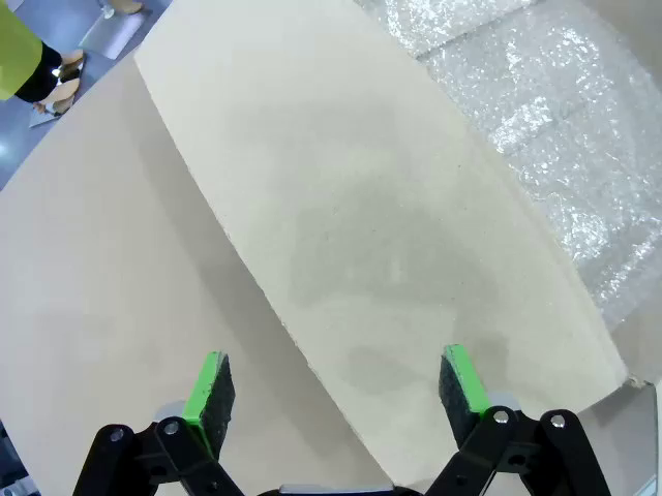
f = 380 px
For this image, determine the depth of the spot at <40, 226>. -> 0.276 m
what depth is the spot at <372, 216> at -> 0.163 m
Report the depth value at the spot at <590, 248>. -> 0.213 m
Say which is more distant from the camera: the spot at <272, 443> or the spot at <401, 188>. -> the spot at <272, 443>
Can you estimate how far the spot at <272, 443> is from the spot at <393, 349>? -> 0.128 m
